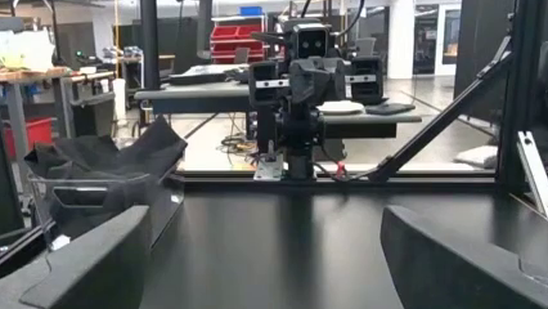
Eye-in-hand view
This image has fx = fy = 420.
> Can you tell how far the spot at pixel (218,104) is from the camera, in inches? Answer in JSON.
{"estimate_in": 46.0}
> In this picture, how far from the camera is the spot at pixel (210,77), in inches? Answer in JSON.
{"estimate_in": 54.0}
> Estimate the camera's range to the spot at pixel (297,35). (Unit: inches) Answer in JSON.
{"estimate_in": 23.7}
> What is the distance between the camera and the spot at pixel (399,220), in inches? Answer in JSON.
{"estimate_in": 4.0}
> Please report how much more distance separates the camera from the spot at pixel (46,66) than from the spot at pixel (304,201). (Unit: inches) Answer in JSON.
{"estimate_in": 90.4}
